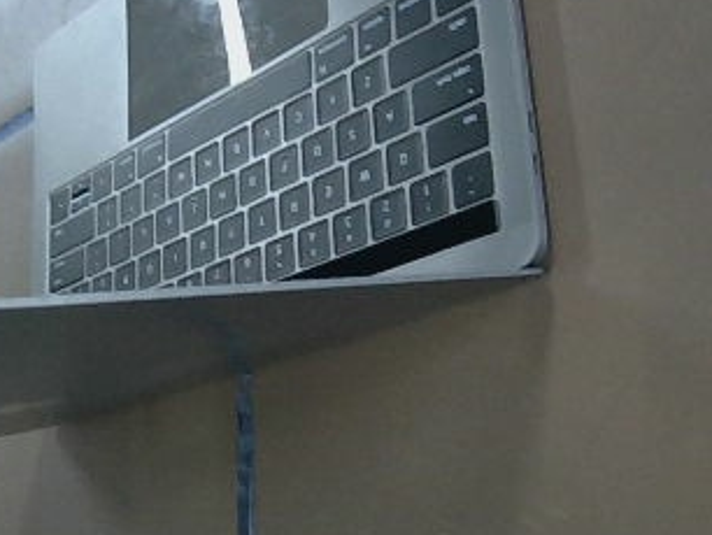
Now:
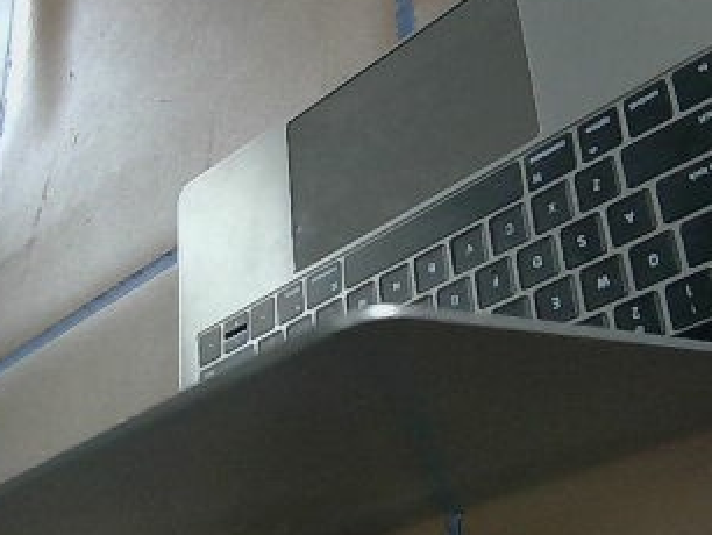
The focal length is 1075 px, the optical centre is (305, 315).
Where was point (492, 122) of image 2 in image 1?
[292, 8]
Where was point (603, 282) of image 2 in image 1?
[365, 176]
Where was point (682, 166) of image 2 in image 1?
[433, 71]
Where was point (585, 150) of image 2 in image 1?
[361, 46]
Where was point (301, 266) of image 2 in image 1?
[133, 135]
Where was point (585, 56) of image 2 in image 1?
out of view
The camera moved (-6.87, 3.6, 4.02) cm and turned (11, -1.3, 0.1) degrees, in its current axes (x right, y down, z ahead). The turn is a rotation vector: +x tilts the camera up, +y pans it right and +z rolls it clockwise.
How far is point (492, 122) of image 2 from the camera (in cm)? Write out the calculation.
Same point in image 1: (292, 8)
Lens distortion: small
Without the rotation = (292, 8) rotated by (-11, 1.3, -0.1) degrees = (316, 222)
Parallax in x = 316 − 492 = -176 px
Pixels from centre = 316 − 305 = 11 px
Depth = (focal length × move right − pixels from centre × move ahead) / parallax = (1075 × (-6.87) − 11 × 4.02) / (-176) = (-7385.25 − 44.22) / (-176) = -7429.47 / (-176) = 42.2 cm
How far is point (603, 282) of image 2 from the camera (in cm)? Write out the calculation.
Same point in image 1: (365, 176)
Lens distortion: small
Without the rotation = (365, 176) rotated by (-11, 1.3, -0.1) degrees = (389, 383)
Parallax in x = 389 − 603 = -214 px
Pixels from centre = 389 − 305 = 84 px
Depth = (focal length × move right − pixels from centre × move ahead) / parallax = (1075 × (-6.87) − 84 × 4.02) / (-214) = (-7385.25 − 337.68) / (-214) = -7722.93 / (-214) = 36.1 cm
